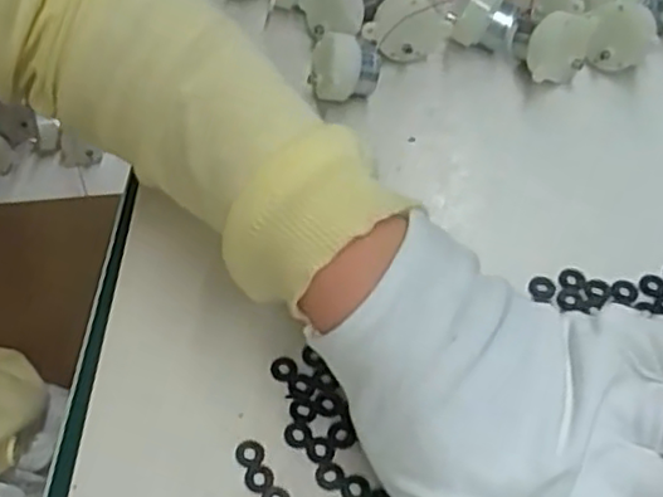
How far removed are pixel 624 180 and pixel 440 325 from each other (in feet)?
0.543

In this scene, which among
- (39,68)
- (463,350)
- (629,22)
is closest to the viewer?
(463,350)

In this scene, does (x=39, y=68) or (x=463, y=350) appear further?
(x=39, y=68)

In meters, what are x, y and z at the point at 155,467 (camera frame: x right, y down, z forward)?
(-0.066, 0.082, 0.278)

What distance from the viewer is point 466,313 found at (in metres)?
0.252

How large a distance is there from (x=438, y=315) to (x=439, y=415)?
0.031 meters

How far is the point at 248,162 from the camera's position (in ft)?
0.866

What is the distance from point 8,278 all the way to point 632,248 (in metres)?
0.352

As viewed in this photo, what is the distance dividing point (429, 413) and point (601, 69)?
242 millimetres

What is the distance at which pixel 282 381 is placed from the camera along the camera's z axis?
0.989 ft

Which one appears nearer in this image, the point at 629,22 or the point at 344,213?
the point at 344,213

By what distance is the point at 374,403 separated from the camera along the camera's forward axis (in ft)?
0.812

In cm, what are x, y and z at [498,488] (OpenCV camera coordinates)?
(5.1, 7.5, 24.2)

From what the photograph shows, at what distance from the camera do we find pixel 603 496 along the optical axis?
25.4 centimetres

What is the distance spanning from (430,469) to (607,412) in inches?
2.51

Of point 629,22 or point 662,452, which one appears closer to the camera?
point 662,452

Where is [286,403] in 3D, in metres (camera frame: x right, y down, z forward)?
(-0.018, 0.061, 0.296)

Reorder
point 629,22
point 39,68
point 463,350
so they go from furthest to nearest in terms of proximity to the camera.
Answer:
point 629,22 → point 39,68 → point 463,350

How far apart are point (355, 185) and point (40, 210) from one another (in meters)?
0.267

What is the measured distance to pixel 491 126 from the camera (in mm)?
387

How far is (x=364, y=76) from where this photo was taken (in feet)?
1.264

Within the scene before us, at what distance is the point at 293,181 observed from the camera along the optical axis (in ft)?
0.853

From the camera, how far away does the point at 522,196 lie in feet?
1.169
